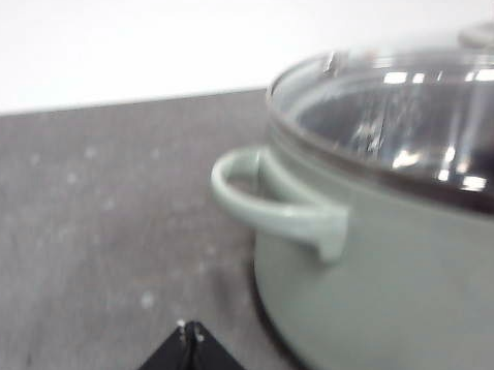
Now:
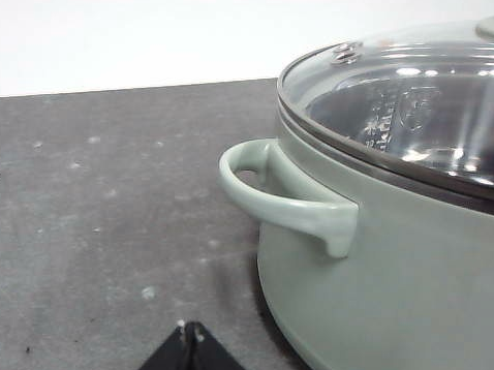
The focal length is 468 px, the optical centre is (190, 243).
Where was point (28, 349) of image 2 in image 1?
[29, 359]
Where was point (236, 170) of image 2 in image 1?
[228, 179]
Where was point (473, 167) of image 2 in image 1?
[464, 168]
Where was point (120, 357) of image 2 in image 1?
[120, 365]
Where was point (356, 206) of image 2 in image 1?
[346, 212]
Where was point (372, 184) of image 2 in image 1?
[360, 188]
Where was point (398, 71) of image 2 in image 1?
[385, 79]
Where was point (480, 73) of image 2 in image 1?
[466, 78]
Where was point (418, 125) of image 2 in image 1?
[408, 129]
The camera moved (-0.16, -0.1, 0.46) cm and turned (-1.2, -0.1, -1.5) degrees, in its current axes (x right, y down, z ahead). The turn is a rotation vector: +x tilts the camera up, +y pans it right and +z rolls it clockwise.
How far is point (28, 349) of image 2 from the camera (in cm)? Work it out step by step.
In image 1: (29, 359)
Lens distortion: small
Without the rotation = (29, 359) rotated by (1.2, 0.1, 1.5) degrees = (28, 344)
Disparity in y = 344 − 349 = -5 px, too small to triangulate
Estimated depth ≈ 29.1 cm
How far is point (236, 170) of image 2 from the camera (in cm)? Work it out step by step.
In image 1: (228, 179)
Lens distortion: small
Without the rotation = (228, 179) rotated by (1.2, 0.1, 1.5) degrees = (231, 170)
Disparity in x = 231 − 236 = -5 px, too small to triangulate
Estimated depth ≈ 22.4 cm
